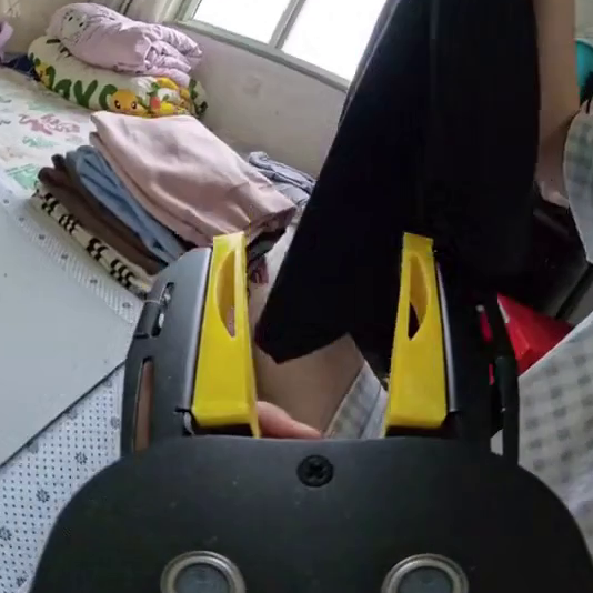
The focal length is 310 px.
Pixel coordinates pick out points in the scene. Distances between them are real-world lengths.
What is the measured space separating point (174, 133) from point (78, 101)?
3.832ft

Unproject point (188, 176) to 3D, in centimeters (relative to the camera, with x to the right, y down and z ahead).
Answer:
(-19.3, -20.1, 49.8)

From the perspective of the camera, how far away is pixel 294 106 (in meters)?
1.713

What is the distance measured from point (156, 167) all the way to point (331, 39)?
191.2cm

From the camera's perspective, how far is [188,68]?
140.0cm

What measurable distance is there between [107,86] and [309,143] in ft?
4.029

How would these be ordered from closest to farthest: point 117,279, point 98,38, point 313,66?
point 117,279 < point 98,38 < point 313,66

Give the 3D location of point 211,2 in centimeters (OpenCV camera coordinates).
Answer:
(-73.3, -218.4, 163.9)

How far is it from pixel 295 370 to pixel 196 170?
1.275 feet

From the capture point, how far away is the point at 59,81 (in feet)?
3.642

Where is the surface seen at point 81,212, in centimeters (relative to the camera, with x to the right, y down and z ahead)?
(-39.0, -12.9, 47.5)

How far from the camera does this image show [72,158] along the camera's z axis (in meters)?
0.475

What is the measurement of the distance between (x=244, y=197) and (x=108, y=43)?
141.9 centimetres

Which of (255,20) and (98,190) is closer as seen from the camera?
(98,190)

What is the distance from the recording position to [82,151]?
1.574 feet

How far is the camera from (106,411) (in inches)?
10.86

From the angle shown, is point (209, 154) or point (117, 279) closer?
point (117, 279)

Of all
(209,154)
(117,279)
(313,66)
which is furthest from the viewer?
(313,66)

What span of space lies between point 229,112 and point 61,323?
193.9 cm

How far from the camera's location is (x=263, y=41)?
1.714 meters

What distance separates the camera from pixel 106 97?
113.0 centimetres

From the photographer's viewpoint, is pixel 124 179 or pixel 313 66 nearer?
pixel 124 179

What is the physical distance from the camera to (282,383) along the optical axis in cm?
52.2
